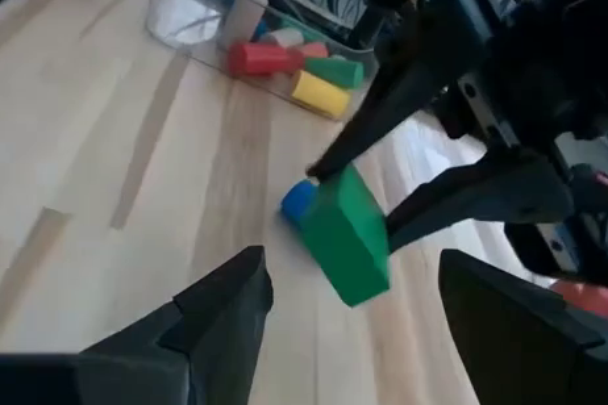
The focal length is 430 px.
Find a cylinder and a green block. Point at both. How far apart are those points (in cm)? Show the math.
Cylinder: pixel (245, 16), depth ≈ 42.0 cm
Green block: pixel (341, 71), depth ≈ 46.1 cm
Offset across the image ≈ 10.6 cm
Depth offset = 46.1 - 42.0 = 4.1 cm
Total distance = sqrt(offset across the image^2 + depth offset^2) = sqrt(10.6^2 + 4.1^2) = 11.4 cm
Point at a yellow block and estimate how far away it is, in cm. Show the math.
Position in the image: (317, 92)
Edge pixels: (294, 82), (346, 107)
Size in the image = sqrt((346 - 294)^2 + (107 - 82)^2) = 58 px
Physical size ≈ 6.4 cm
Distance = focal length * physical size / size in the image = 430 * 6.4 / 58 = 47.4 cm
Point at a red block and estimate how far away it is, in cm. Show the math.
Position in the image: (255, 58)
Edge pixels: (227, 59), (302, 56)
Size in the image = sqrt((302 - 227)^2 + (59 - 56)^2) = 75 px
Physical size ≈ 7.7 cm
Distance = focal length * physical size / size in the image = 430 * 7.7 / 75 = 44.1 cm
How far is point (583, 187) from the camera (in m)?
0.181
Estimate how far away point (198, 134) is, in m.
0.347
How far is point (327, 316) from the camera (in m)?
0.296
